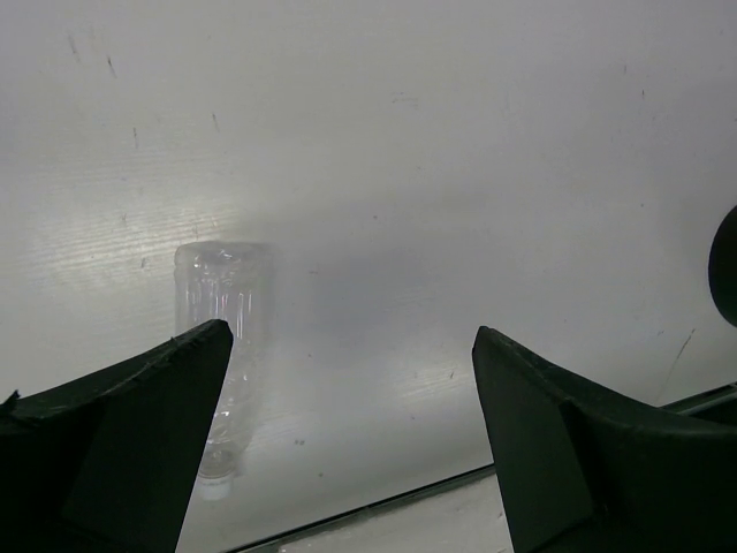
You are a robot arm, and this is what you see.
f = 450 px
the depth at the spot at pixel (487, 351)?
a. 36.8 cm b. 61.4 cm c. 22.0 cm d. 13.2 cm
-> d
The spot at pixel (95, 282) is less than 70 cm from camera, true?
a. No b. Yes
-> b
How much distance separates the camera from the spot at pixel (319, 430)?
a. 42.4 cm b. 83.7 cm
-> a
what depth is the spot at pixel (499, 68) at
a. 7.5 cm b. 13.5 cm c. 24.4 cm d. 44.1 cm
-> d
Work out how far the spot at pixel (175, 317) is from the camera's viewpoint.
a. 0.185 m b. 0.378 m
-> b
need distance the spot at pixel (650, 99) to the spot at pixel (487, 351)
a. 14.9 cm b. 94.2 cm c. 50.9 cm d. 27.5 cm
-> c
